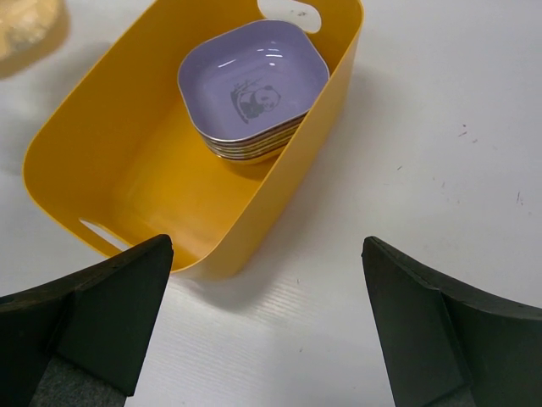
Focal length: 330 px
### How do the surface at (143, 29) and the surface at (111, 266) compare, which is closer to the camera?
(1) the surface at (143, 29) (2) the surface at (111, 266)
2

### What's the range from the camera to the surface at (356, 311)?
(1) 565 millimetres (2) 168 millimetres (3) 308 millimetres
3

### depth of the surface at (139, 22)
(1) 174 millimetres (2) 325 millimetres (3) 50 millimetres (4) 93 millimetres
2

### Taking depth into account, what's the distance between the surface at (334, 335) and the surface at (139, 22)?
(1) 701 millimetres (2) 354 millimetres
2

